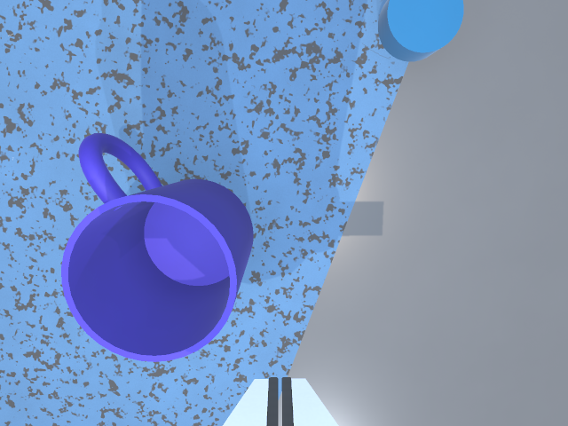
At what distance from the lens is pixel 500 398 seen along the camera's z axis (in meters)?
0.267

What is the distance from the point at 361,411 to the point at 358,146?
0.194 metres

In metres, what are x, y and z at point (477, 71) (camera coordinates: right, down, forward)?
(0.123, -0.090, 0.229)

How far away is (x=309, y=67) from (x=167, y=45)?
9.0cm

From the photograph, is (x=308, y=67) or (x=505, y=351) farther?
(x=505, y=351)

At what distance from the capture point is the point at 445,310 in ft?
0.837

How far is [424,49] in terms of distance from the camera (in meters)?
0.206

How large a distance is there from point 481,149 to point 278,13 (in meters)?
0.157

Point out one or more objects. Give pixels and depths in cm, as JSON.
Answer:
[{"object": "mug", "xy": [153, 259], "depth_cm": 24.4}, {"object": "cylinder", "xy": [418, 27], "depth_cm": 20.4}]

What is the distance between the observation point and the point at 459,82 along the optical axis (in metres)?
0.230

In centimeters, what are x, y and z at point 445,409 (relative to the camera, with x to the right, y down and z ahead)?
(12.0, 14.6, 26.8)

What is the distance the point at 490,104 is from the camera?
9.14 inches

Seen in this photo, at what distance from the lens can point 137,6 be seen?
0.221 meters

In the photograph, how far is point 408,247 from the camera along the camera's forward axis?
0.812 feet

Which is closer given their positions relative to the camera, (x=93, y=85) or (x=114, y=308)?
(x=114, y=308)

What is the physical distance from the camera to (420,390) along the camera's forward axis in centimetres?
26.5

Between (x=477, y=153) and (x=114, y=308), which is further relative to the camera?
(x=477, y=153)

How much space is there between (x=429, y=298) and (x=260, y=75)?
19.0 cm
